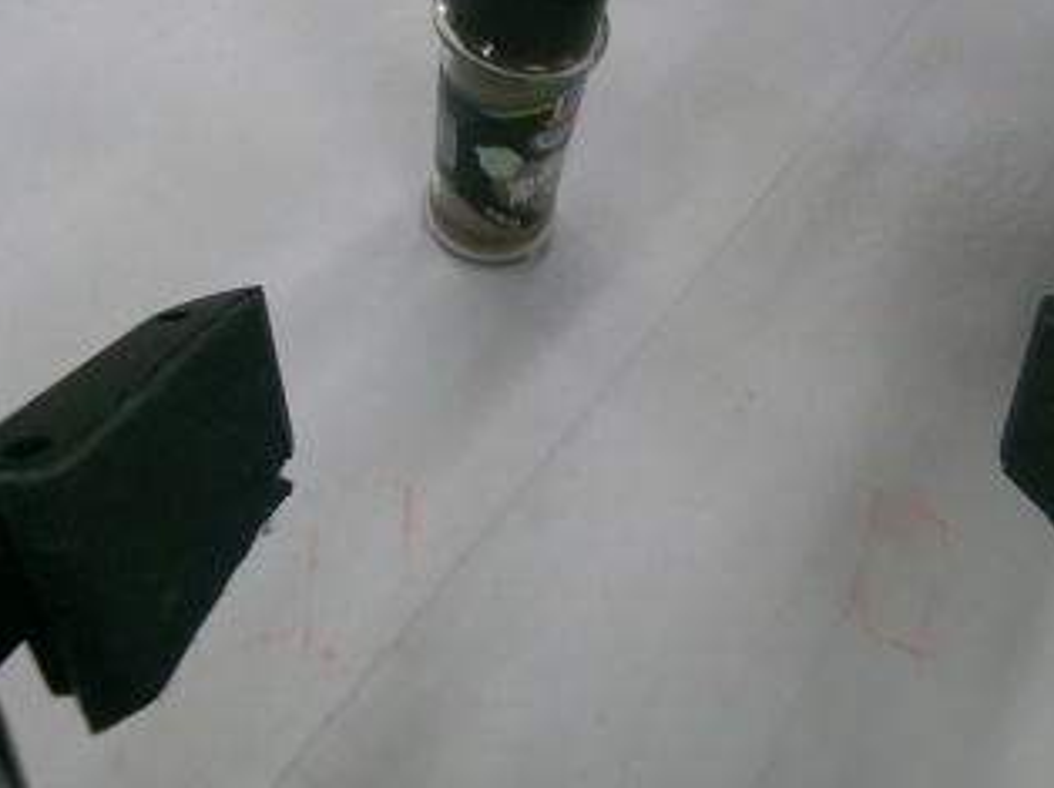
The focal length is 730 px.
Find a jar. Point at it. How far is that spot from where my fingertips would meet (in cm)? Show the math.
Where the fingertips would meet: at (633, 354), depth ≈ 10.8 cm
Jar: at (501, 142), depth ≈ 18.7 cm
Ahead = object depth − fingertip depth = 18.7 − 10.8 = 7.9 cm
Right of the fingertips ≈ -3.0 cm
Down from the fingertips ≈ -5.8 cm
Straight-line distance = √(ahead² + right² + down²) = √(7.9² + (-3.0)² + (-5.8)²) = 10.2 cm
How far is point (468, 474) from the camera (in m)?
0.20
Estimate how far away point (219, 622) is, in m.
0.17
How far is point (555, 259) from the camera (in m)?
0.24
